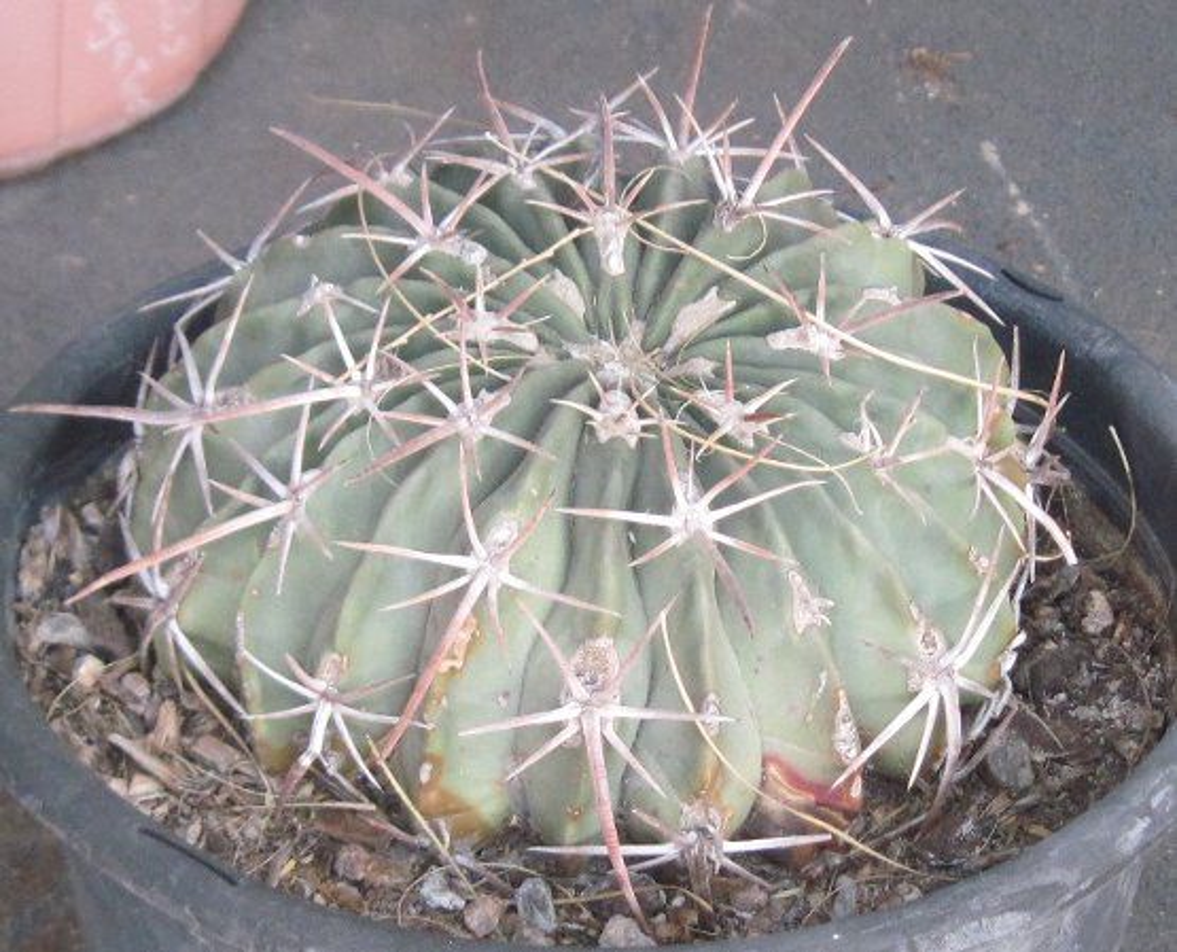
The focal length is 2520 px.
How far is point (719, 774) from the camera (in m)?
0.464
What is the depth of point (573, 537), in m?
0.468
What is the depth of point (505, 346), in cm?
48.8
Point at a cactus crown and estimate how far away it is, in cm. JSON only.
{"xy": [588, 488], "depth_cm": 47.1}
